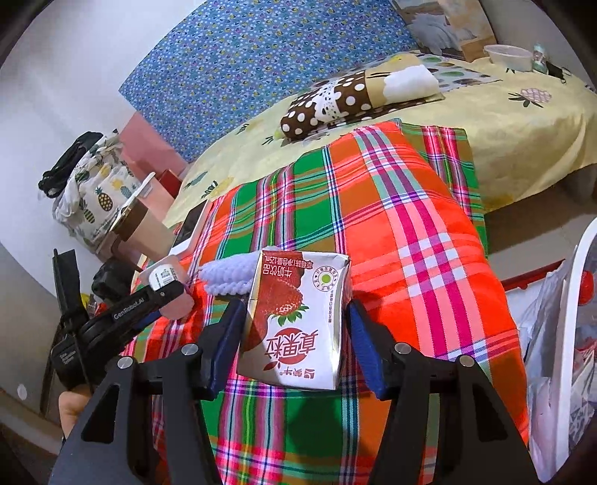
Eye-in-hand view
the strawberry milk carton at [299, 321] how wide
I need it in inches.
1.8 in

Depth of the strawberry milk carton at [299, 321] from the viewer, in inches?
4.2 in

